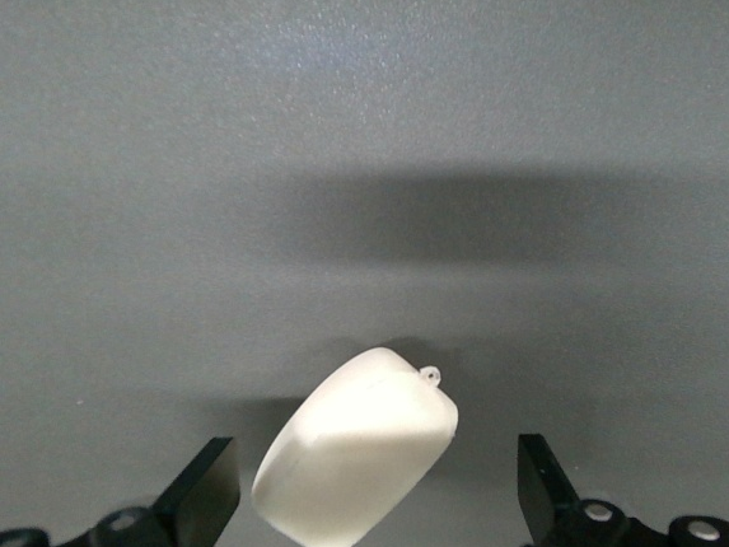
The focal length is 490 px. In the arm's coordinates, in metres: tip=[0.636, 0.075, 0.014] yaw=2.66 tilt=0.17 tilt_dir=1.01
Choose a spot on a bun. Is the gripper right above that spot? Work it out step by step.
Bun: at (363, 449)
Where the gripper would land: (380, 469)
Offset right in the image ≈ -0.003 m
Offset up in the image ≈ 0.020 m
Image right, in the arm's axes = (cos(yaw), sin(yaw)) = (cos(2.66), sin(2.66)) = (-0.886, 0.463)
Image up, in the arm's axes = (-sin(yaw), cos(yaw)) = (-0.463, -0.886)
Move = offset right × image right + offset up × image up = -0.003 × (-0.886, 0.463) + 0.020 × (-0.463, -0.886) = (-0.007, -0.019) m
Goal = tip + move = (0.636, 0.075) + (-0.007, -0.019) = (0.629, 0.056) m
Distance to move = √((-0.007)² + (-0.019)²) = 0.02025 m
Lined up (within 0.02 m)? 0.02025 ≥ 0.02, so no
